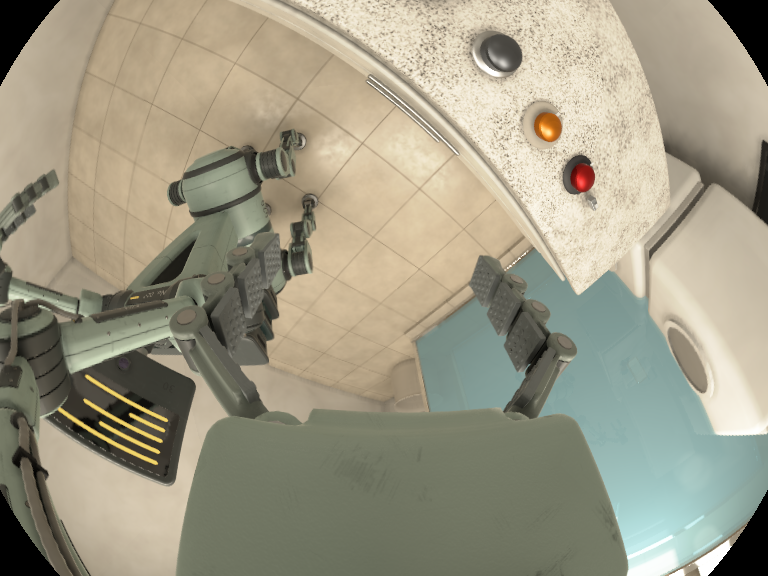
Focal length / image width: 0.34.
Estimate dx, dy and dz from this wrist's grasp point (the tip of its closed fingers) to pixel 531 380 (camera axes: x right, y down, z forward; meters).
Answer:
(0.050, 0.047, -0.076)

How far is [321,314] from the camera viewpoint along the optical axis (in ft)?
6.38

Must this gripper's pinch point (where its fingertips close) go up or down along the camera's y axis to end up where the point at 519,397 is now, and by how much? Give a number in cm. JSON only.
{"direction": "down", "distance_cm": 5.1}

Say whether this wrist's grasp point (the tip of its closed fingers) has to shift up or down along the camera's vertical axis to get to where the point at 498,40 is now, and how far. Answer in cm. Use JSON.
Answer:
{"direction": "up", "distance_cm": 39.4}

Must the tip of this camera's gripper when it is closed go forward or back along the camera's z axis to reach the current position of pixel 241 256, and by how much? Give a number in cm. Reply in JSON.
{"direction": "back", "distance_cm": 4.1}

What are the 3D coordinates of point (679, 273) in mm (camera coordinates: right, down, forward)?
(1016, -50, 478)

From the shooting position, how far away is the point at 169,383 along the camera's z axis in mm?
292

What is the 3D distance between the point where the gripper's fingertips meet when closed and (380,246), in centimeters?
145.9

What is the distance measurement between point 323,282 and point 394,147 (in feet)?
3.23

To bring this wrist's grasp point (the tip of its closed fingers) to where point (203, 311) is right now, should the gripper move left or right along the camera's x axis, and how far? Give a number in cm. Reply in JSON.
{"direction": "left", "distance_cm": 6.0}

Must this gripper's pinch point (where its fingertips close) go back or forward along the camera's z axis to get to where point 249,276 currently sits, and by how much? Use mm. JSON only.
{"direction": "back", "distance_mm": 48}

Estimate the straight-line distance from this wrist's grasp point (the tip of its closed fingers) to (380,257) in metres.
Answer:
1.51

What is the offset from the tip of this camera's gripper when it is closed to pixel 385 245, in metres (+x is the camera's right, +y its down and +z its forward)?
(0.011, -0.244, 1.438)

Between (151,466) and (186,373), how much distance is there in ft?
6.91

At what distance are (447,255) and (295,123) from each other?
1.21 metres

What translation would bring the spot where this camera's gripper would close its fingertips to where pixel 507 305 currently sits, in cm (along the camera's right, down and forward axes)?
(6.2, 2.5, -3.1)

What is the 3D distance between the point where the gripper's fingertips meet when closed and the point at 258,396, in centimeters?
10.4

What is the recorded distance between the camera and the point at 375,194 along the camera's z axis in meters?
1.36

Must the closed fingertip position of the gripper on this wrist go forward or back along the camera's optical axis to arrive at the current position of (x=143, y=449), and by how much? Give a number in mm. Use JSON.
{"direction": "forward", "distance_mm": 45}

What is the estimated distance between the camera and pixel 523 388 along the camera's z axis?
0.233ft
